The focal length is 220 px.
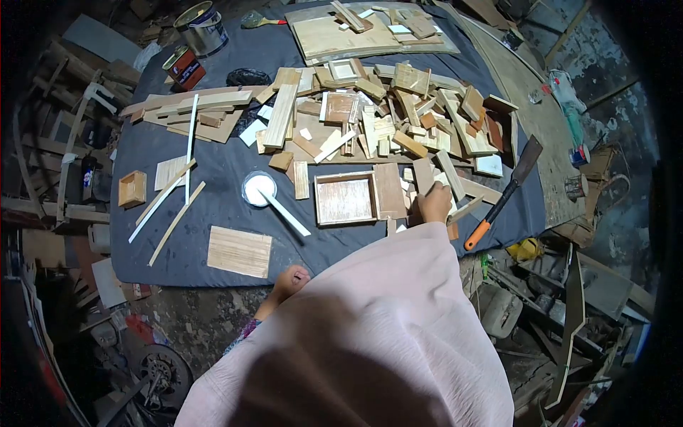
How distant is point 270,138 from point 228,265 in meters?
0.365

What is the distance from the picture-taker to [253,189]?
0.548 metres

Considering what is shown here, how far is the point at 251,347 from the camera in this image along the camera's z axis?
0.212 metres

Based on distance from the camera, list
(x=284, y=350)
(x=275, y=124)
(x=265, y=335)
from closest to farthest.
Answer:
(x=284, y=350) → (x=265, y=335) → (x=275, y=124)

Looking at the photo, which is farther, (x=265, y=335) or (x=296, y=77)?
(x=296, y=77)

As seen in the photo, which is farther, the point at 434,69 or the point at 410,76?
the point at 434,69

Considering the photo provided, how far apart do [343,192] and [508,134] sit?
0.656 meters

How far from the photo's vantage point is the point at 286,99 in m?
0.542

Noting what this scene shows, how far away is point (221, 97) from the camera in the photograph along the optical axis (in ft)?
1.869

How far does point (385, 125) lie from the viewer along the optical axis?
55.8cm

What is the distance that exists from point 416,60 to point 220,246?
3.078 feet

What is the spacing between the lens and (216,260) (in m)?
0.550

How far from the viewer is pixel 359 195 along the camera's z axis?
0.571 metres

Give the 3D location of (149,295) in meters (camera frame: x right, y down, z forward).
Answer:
(-1.584, 0.686, 1.285)

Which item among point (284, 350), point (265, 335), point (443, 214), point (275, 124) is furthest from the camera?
point (275, 124)

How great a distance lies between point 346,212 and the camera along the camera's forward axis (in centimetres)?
56.8

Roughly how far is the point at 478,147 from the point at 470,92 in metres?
0.181

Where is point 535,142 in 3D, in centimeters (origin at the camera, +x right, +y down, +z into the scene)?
(83.7, -30.1, 57.0)

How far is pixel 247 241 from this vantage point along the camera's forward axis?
21.85 inches

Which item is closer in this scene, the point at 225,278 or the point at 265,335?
the point at 265,335

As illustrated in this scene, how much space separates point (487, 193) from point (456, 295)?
0.406m

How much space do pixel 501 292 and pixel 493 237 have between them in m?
0.747

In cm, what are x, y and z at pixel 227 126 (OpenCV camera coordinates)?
(-33.4, -28.0, 59.1)
